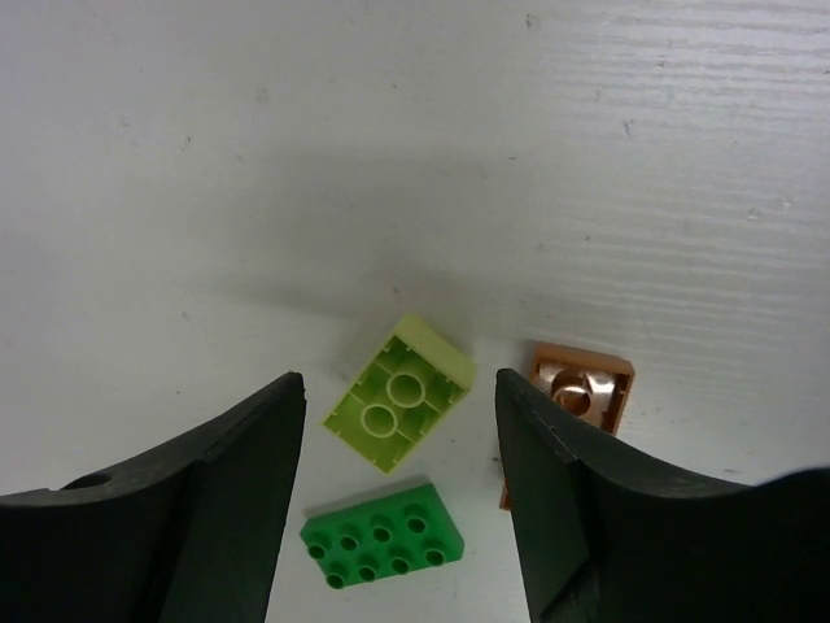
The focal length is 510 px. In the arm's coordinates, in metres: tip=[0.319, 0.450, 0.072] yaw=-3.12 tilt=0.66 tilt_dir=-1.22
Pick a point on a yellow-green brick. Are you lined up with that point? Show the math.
Yellow-green brick: at (392, 406)
Spot straight below the gripper: (415, 359)
Error right in the picture ≈ -0.009 m
Error up in the picture ≈ -0.018 m
Picture right, in the arm's axes = (cos(yaw), sin(yaw)) = (cos(-3.12), sin(-3.12)) = (-1.000, -0.022)
Picture up, in the arm's axes = (-sin(yaw), cos(yaw)) = (0.022, -1.000)
Move = error right * picture right + error up * picture up = -0.009 * (-1.000, -0.022) + (-0.018) * (0.022, -1.000) = (0.009, 0.018) m
Goal = tip + move = (0.319, 0.450) + (0.009, 0.018) = (0.328, 0.468) m
Distance to move = sqrt(0.009^2 + 0.018^2) = 0.02012 m
Lined up (within 0.02 m)? 0.02012 >= 0.02, so no
